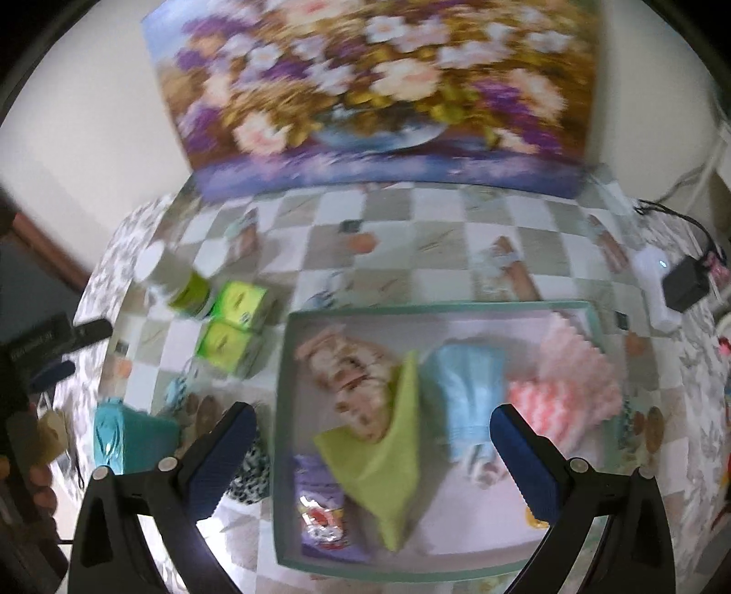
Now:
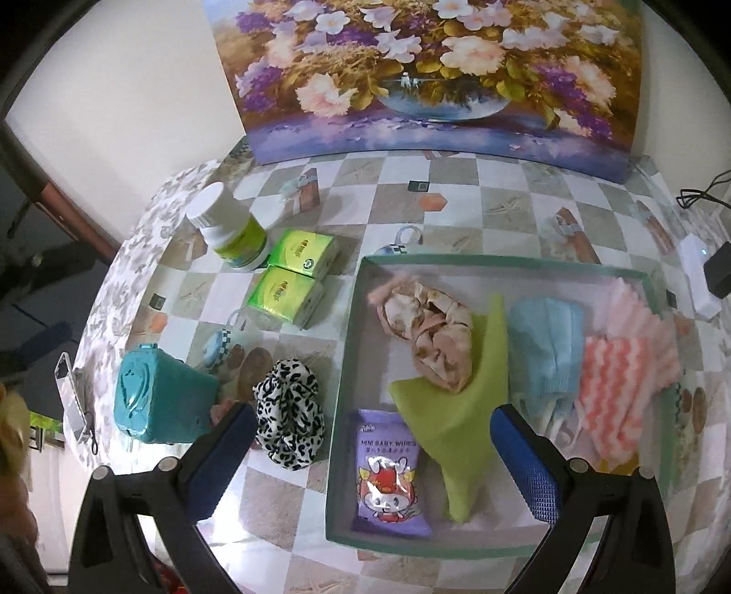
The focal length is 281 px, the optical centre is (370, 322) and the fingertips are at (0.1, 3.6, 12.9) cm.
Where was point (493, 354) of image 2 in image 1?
[404, 409]
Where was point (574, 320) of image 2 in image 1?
[495, 366]
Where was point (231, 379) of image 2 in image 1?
[190, 423]
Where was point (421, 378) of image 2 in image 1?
[342, 429]
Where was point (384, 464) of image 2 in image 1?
[317, 502]
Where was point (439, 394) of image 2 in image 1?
[359, 443]
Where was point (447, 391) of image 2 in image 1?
[365, 441]
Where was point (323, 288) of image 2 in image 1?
[261, 339]
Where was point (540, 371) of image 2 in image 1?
[459, 418]
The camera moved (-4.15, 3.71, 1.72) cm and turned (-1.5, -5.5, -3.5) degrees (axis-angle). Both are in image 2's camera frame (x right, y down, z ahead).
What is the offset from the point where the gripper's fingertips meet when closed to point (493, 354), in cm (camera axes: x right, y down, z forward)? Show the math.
Match in image 1: (404, 409)
Lens distortion: too large to triangulate
Depth by eye ≈ 16.7 cm
Right of the camera ≈ 7.8 cm
Down from the camera ≈ 2.1 cm
Offset = (right, down, depth) − fingertips = (7.8, 2.1, 16.7) − (0.1, 3.6, 12.9) = (7.7, -1.5, 3.8) cm
Would closing now pinch that exact spot? no
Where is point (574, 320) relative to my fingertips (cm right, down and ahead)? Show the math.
Match in image 1: (495, 366)
Lens distortion: too large to triangulate
Depth by eye ≈ 17.1 cm
Right of the camera ≈ 15.3 cm
Down from the camera ≈ -0.2 cm
Offset = (right, down, depth) − fingertips = (15.3, -0.2, 17.1) − (0.1, 3.6, 12.9) = (15.2, -3.8, 4.2) cm
Would closing now pinch that exact spot? no
